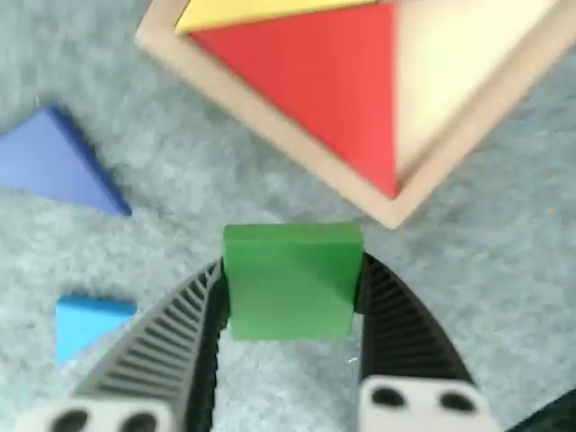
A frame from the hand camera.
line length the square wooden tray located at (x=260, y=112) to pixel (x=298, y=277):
6cm
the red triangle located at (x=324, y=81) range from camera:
14cm
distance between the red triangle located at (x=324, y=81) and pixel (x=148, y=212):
9cm
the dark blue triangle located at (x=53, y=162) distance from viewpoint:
15cm
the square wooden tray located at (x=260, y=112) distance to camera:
15cm
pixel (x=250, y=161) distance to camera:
16cm
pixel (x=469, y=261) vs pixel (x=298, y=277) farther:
pixel (x=469, y=261)
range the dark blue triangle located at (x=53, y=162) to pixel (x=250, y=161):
7cm
